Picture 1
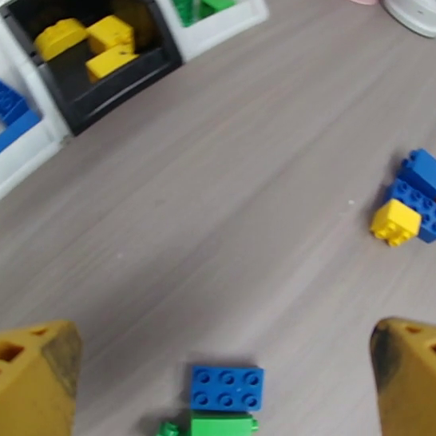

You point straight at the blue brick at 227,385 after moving 4 millimetres to the right and 120 millimetres down.
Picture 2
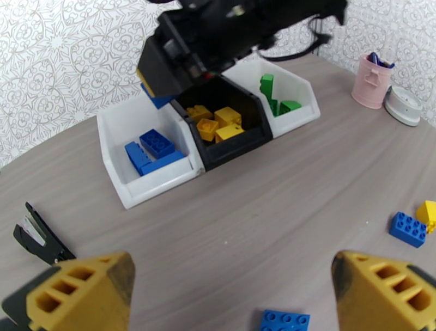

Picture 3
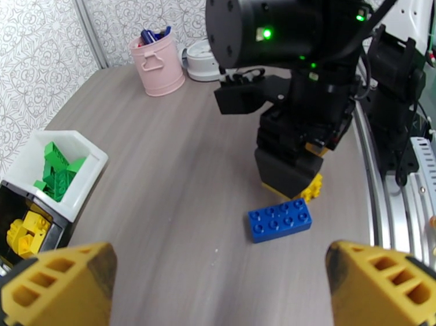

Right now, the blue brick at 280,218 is 159 millimetres from the gripper tips.
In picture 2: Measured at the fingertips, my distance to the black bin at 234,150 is 243 millimetres.
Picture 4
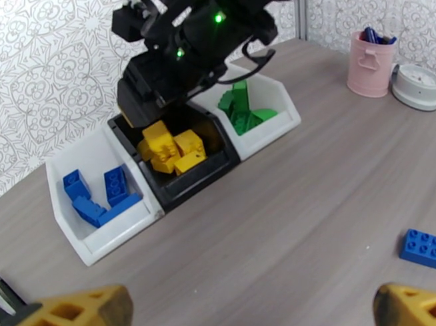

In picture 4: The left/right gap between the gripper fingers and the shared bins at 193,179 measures 67 millimetres to the left.
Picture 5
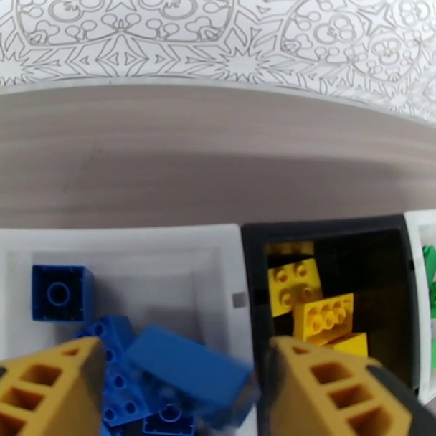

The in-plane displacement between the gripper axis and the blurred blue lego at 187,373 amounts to 0 millimetres to the right and 10 millimetres down.
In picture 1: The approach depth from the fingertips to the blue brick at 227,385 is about 48 millimetres.
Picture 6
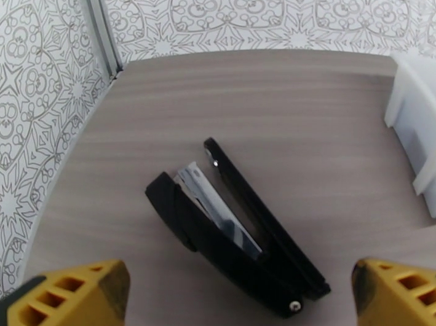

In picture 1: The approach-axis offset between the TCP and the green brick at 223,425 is 19 millimetres.
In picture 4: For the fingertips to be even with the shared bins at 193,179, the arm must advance 239 millimetres.
